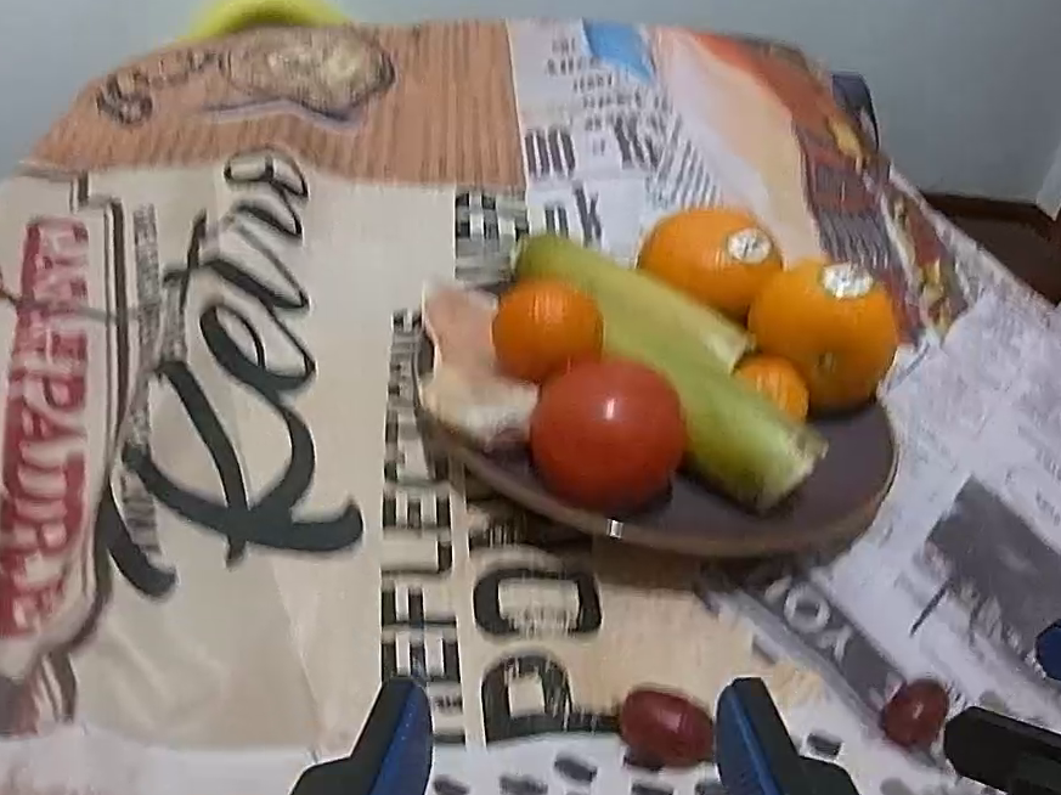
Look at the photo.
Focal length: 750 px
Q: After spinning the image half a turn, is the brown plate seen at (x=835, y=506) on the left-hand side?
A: yes
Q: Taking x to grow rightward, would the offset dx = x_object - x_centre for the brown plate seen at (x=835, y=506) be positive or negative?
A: positive
